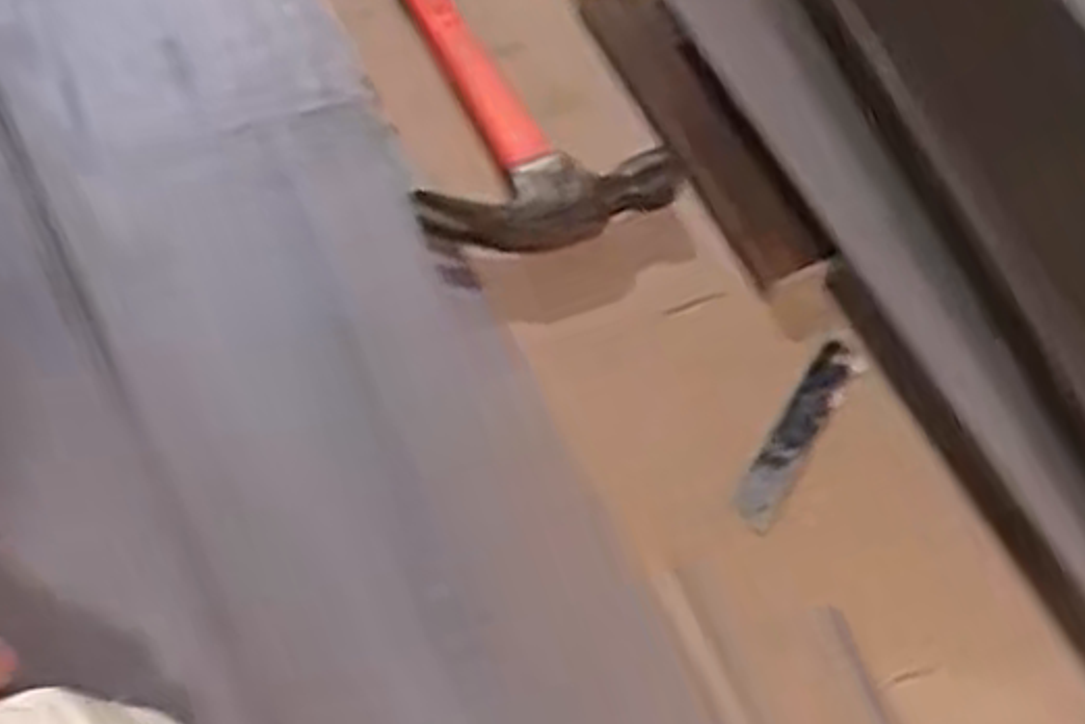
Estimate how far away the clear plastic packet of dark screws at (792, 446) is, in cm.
56.0
